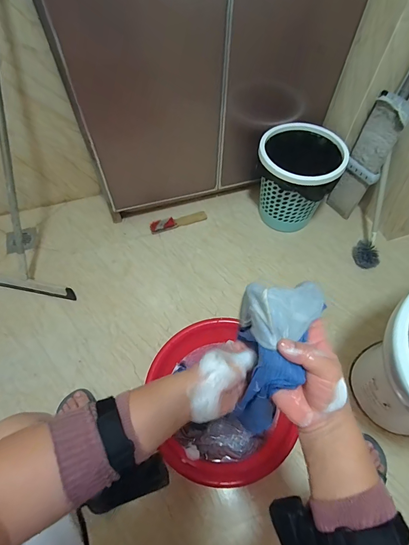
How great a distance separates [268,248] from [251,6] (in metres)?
1.08

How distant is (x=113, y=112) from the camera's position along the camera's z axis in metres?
0.86

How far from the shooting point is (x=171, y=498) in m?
0.67

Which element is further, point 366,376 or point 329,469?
point 366,376

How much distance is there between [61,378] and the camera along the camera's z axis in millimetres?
824

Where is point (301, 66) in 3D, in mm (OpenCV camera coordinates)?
(451, -950, 1419)

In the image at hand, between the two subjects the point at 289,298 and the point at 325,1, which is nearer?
the point at 289,298

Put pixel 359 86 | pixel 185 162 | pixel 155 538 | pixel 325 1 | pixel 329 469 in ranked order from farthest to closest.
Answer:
pixel 325 1 → pixel 185 162 → pixel 359 86 → pixel 155 538 → pixel 329 469

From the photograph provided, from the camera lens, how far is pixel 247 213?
1.17 metres

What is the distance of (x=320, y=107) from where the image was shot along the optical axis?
1.01 meters

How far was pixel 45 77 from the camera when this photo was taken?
33.92 inches

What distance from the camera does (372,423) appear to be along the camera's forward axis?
729 millimetres

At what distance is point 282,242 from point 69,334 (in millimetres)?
745

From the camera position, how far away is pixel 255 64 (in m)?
1.46

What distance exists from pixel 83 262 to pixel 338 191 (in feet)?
3.03

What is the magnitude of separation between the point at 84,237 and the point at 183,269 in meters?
0.38

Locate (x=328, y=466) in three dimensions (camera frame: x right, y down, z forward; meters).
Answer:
(0.122, 0.191, 0.279)

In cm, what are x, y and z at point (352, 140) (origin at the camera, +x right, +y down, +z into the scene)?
(47.7, -42.0, 96.2)

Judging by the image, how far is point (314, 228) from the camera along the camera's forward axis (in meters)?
1.06

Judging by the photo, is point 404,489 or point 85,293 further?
point 85,293

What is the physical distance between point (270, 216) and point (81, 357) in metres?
0.75

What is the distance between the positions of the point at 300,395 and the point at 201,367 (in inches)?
4.57

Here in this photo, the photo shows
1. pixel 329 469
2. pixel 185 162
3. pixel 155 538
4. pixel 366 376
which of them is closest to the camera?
pixel 329 469
